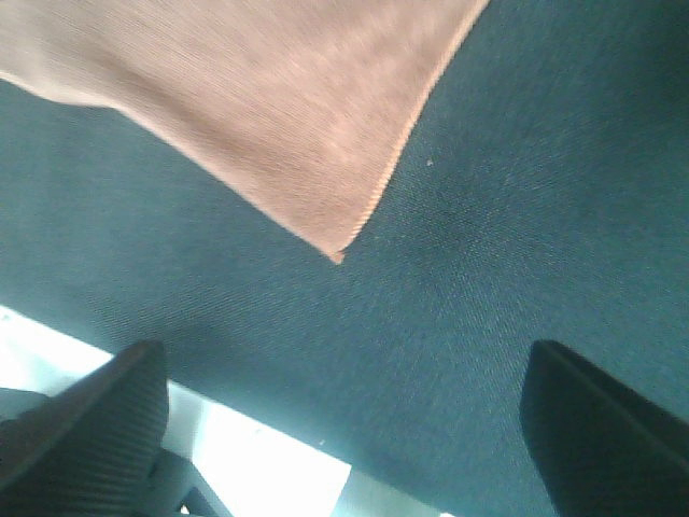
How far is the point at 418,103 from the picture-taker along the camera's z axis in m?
0.269

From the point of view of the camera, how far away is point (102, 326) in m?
0.345

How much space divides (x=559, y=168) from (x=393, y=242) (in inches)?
3.59

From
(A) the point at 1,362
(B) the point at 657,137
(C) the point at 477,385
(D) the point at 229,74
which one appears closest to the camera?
(B) the point at 657,137

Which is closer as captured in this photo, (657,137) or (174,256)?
(657,137)

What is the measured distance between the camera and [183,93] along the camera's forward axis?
0.289 meters

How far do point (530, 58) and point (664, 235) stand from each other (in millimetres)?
110

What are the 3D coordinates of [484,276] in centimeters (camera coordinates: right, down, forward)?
(7.5, 2.0, 29.0)

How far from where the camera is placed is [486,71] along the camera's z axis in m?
0.260

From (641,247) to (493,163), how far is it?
0.277 ft

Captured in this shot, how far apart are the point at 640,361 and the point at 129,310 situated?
0.295m

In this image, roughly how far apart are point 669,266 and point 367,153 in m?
0.161

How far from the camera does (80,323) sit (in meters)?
0.347

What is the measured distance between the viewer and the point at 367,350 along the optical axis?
1.038ft

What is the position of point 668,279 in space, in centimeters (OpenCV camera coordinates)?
(16.3, 2.0, 27.4)

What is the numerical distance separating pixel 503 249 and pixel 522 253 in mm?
10

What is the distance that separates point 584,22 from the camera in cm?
24.6

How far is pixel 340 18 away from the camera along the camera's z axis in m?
0.263

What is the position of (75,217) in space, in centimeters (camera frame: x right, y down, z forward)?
(-16.1, -1.4, 32.4)

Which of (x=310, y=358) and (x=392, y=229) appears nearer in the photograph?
(x=392, y=229)

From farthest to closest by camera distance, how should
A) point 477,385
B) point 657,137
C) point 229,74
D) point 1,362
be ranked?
1. point 1,362
2. point 477,385
3. point 229,74
4. point 657,137

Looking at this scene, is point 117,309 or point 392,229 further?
point 117,309

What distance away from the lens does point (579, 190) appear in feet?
0.882
